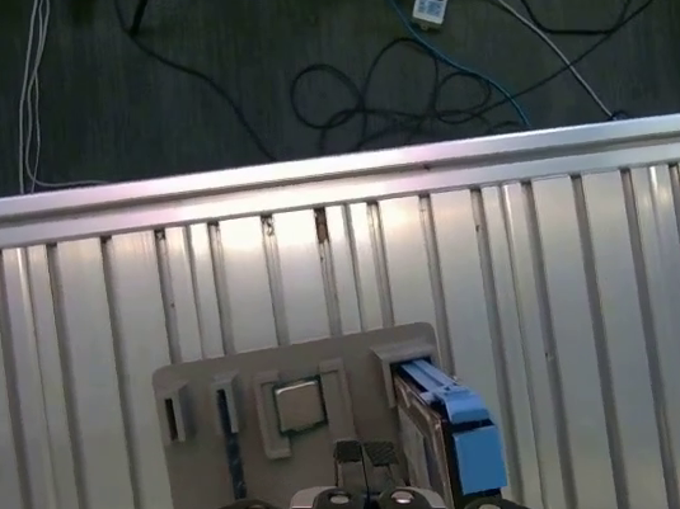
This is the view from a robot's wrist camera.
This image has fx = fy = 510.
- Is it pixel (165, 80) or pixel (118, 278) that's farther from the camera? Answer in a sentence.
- Pixel (165, 80), it's more distant.
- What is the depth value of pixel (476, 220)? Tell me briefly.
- 39.2 cm or so.
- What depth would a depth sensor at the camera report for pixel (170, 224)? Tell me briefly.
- About 37.4 cm.
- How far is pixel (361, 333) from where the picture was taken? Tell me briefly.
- Approximately 36.7 cm.
